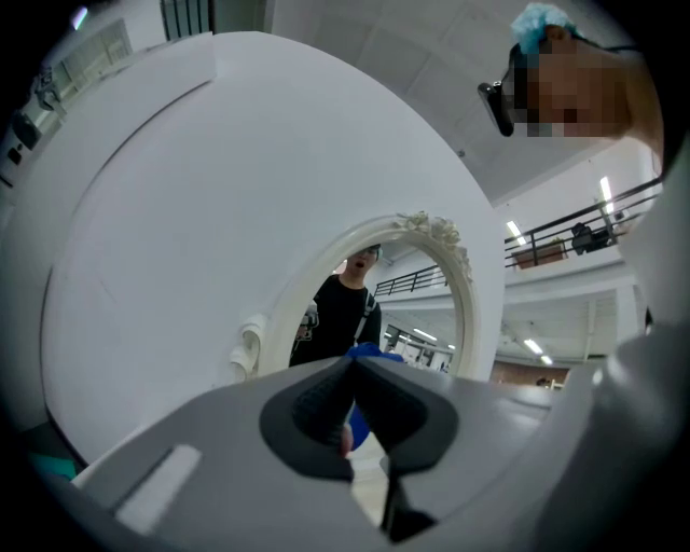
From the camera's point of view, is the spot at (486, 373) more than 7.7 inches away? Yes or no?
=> Yes
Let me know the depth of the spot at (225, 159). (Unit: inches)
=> 12.4 inches
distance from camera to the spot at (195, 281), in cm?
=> 25.6 centimeters
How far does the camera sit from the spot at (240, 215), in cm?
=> 30.5 centimeters
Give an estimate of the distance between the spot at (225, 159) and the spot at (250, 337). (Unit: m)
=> 0.450 meters
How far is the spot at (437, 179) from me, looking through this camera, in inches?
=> 21.2 inches
